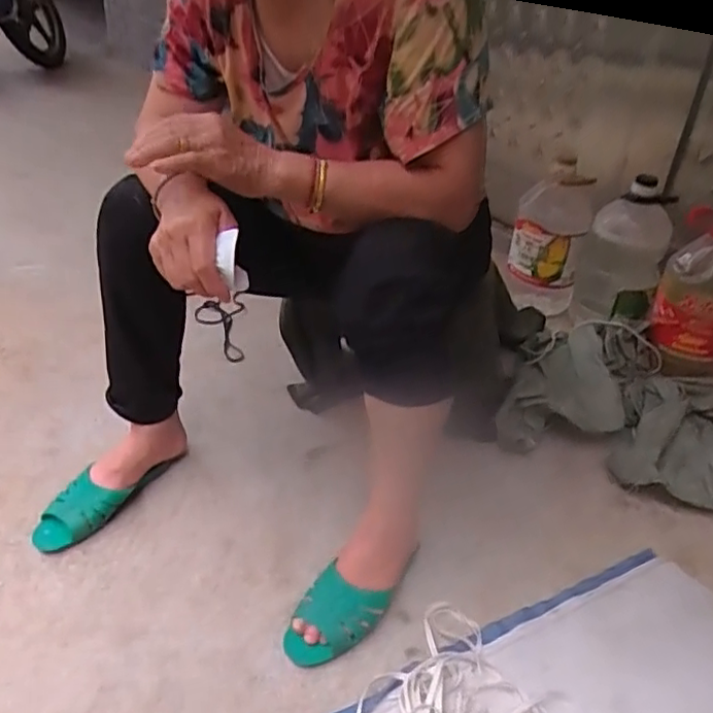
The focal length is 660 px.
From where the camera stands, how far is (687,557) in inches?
37.07

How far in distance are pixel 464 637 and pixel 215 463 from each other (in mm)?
502

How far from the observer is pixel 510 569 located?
0.911 metres

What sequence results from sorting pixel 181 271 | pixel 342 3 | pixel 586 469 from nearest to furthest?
pixel 181 271
pixel 342 3
pixel 586 469

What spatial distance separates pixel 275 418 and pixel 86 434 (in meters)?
0.321

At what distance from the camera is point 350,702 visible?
761 mm

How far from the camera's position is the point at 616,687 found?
79.4 cm

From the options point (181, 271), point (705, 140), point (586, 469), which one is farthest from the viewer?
point (705, 140)

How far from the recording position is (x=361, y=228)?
2.735 ft

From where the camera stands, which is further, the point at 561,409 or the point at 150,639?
the point at 561,409

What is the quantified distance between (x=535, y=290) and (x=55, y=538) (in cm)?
108.1

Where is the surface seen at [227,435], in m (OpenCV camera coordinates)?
(-0.229, 0.140, 1.166)

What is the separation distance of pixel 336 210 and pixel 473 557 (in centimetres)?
50.7

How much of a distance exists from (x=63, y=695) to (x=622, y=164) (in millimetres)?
1465

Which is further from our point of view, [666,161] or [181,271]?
[666,161]

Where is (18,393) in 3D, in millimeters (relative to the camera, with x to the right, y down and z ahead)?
(-643, 69, 1250)

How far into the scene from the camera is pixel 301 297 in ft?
3.416

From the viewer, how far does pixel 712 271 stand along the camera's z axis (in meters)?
1.171

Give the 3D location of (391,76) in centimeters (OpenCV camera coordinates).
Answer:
(3.6, -29.2, 68.7)

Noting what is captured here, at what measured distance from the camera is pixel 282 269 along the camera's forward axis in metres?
0.978

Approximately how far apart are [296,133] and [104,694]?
2.281ft

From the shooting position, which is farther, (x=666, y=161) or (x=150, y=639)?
(x=666, y=161)

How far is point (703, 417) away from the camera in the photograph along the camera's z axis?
1162 millimetres
